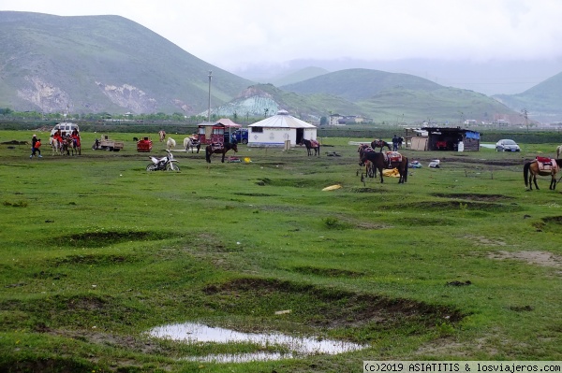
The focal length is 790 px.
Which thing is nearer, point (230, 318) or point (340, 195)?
point (230, 318)

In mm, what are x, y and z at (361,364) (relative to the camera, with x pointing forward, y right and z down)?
(10992, 1120, 2490)

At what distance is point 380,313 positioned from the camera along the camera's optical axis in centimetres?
1469

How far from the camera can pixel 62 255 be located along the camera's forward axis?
59.5ft

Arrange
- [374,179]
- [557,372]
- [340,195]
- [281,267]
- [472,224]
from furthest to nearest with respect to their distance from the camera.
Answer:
[374,179] → [340,195] → [472,224] → [281,267] → [557,372]

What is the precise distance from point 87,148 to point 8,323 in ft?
190

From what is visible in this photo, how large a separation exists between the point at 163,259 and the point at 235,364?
7.46 m

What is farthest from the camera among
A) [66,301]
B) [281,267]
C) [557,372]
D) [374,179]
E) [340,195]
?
[374,179]

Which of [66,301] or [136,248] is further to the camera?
[136,248]

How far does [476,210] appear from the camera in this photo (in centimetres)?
2888

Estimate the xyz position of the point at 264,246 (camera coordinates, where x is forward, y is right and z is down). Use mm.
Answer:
(20203, -421, 1541)

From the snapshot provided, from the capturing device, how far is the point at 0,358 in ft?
35.5

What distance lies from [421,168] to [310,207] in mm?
24150

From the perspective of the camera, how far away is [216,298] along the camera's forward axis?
15961 mm

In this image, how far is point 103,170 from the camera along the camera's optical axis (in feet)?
143

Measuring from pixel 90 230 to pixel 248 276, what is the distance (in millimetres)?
5994

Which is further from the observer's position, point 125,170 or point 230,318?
point 125,170

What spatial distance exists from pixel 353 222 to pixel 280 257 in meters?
6.93

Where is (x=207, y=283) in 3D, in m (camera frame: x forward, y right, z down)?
(16.72, -1.56, 2.07)

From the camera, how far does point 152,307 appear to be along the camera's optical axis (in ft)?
49.7

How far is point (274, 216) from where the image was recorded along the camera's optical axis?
26.0 meters

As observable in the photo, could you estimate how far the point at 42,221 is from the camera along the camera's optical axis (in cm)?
2255

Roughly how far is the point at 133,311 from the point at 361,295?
4442 millimetres
